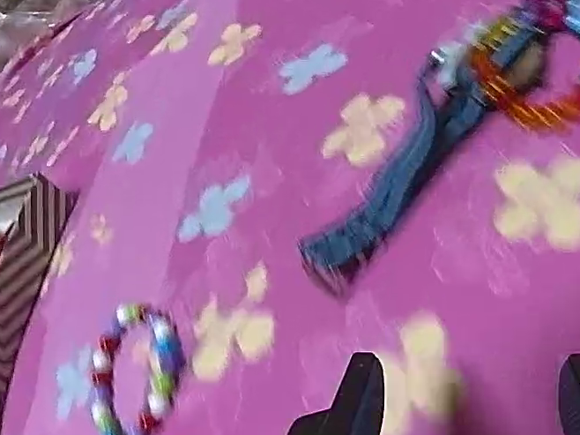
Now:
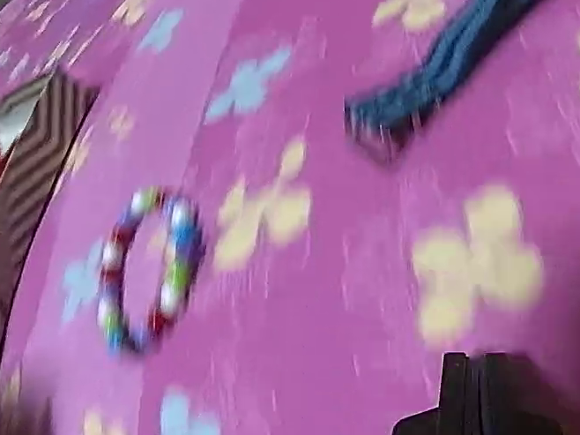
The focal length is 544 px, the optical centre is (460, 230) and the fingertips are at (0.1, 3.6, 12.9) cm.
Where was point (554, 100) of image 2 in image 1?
[474, 234]
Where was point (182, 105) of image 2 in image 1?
[156, 221]
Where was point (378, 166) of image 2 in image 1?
[330, 295]
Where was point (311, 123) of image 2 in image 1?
[272, 251]
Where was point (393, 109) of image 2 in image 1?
[341, 249]
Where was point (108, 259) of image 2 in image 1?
[98, 364]
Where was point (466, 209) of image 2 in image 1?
[402, 334]
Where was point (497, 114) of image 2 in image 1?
[427, 248]
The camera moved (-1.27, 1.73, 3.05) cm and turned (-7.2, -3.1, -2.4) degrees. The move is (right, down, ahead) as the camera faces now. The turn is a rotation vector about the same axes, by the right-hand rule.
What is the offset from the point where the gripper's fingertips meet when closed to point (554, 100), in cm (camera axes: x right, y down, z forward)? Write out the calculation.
Match in image 1: (474, 234)
Lens distortion: too large to triangulate
Estimated depth ≈ 15.9 cm
Right of the camera = (x - centre x) · depth / focal length = (554 - 460) · 15.9 / 544 = 2.7 cm
Down from the camera = (y - centre y) · depth / focal length = (100 - 230) · 15.9 / 544 = -3.8 cm
Offset = (right, down, depth) - fingertips = (2.7, -3.8, 15.9) - (0.1, 3.6, 12.9) = (2.6, -7.4, 3.0) cm
Between the fingers? no
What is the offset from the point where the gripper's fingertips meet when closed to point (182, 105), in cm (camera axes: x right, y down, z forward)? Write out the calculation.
Match in image 1: (156, 221)
Lens distortion: too large to triangulate
Estimated depth ≈ 23.8 cm
Right of the camera ≈ -13.8 cm
Down from the camera ≈ -6.2 cm
Offset = (right, down, depth) - fingertips = (-13.8, -6.2, 23.8) - (0.1, 3.6, 12.9) = (-13.9, -9.8, 10.9) cm
Between the fingers? no
